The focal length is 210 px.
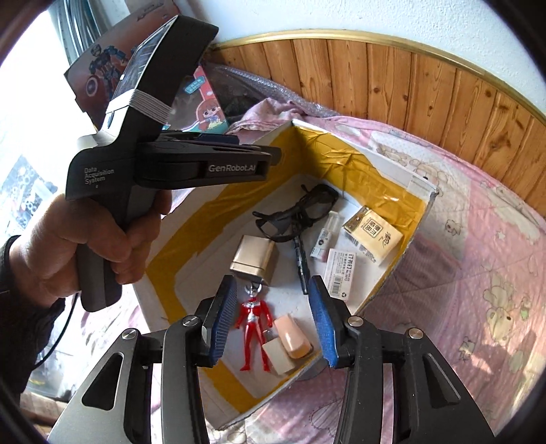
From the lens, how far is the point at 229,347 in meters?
0.246

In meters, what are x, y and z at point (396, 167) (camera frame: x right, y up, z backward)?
(0.143, 0.066, -0.201)

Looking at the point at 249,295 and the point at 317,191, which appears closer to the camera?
the point at 249,295

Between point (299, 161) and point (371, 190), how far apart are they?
136 millimetres

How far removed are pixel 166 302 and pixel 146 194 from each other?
7.50 inches

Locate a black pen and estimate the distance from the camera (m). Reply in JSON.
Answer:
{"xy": [300, 260], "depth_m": 0.279}

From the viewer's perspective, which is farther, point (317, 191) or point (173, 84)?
point (317, 191)

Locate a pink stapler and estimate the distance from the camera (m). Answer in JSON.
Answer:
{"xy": [293, 336], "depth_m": 0.217}

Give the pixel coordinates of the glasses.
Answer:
(300, 215)

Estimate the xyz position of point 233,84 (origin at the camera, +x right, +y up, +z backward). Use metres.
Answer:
(-0.111, 0.429, -0.525)

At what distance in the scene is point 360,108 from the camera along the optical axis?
40.8cm

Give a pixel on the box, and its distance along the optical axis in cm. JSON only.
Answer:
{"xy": [420, 184], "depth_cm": 18.6}

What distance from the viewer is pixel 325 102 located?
0.458 m

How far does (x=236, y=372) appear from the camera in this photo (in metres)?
0.225

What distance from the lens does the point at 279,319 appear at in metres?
0.239

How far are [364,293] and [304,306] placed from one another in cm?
8.2

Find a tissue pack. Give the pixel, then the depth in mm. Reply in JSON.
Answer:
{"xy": [374, 236], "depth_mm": 259}

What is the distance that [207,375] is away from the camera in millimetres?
171

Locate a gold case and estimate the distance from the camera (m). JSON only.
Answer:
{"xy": [254, 256], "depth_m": 0.263}

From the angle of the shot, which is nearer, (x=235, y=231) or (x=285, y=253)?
(x=285, y=253)

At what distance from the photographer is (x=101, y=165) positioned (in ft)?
0.228

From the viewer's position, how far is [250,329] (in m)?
0.243
